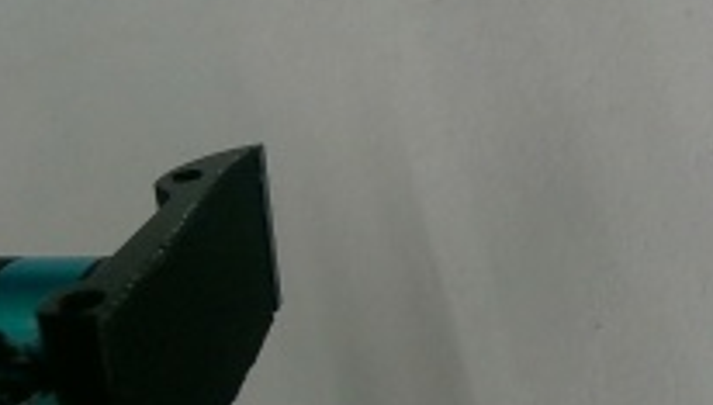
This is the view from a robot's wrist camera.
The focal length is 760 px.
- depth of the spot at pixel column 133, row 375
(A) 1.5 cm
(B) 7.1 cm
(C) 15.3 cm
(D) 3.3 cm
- B
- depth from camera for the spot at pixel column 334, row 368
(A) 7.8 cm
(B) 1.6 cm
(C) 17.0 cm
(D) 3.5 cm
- C
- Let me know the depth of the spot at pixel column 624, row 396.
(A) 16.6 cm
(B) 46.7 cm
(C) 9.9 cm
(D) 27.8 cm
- A
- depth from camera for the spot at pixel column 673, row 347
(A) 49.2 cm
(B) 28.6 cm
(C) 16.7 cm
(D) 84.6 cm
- C
